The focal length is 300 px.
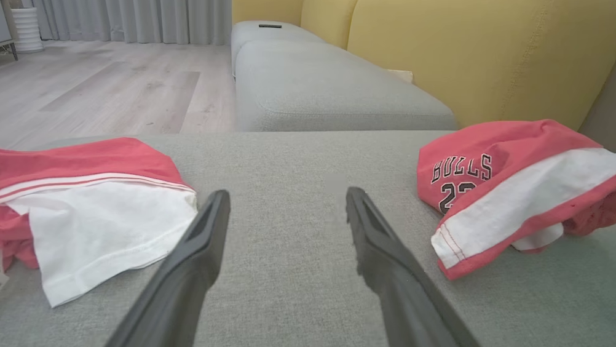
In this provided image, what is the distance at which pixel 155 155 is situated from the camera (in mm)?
312

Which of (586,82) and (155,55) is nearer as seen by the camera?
(586,82)

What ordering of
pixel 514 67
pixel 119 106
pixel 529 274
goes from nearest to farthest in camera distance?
pixel 529 274
pixel 514 67
pixel 119 106

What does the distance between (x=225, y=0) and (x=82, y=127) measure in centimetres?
273.9

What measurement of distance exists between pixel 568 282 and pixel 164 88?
81.79 inches

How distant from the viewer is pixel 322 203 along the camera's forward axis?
0.317 meters

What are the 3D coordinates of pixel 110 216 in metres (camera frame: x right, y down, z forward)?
(-0.161, 0.036, 0.233)

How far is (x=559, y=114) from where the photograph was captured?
0.791m

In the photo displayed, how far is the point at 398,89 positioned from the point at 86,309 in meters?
0.874

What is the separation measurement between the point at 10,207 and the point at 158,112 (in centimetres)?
144.7

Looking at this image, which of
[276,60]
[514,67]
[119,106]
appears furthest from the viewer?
[119,106]

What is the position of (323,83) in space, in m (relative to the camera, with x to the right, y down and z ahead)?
(0.042, -0.247, 0.830)

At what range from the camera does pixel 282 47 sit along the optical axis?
1306 millimetres

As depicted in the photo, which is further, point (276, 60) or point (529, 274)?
point (276, 60)

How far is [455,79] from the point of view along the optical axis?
896mm

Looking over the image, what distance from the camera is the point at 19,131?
118.6cm

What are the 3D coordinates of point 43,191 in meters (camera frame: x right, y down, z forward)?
(-0.217, 0.015, 0.226)

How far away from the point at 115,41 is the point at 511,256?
413.4 centimetres

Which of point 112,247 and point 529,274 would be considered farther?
point 529,274

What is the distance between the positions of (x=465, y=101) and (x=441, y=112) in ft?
0.310

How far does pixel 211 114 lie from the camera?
155.4 centimetres

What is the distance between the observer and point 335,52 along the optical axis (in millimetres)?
1337

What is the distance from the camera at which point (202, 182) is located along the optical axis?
33.2cm
